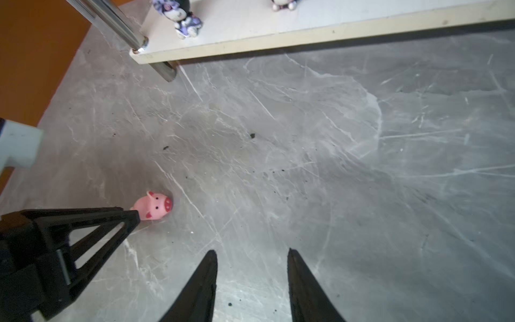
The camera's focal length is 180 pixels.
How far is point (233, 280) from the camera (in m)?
0.189
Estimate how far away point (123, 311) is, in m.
0.220
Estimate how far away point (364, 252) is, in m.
0.160
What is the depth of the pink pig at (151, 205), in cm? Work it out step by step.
Real size ≈ 3.4 cm
Opposite edges: (143, 197), (162, 216)
Apparent size = √((162 - 143)² + (216 - 197)²) = 27 px
Depth = focal length · real size / apparent size = 180 · 3.4 / 27 = 22.7 cm
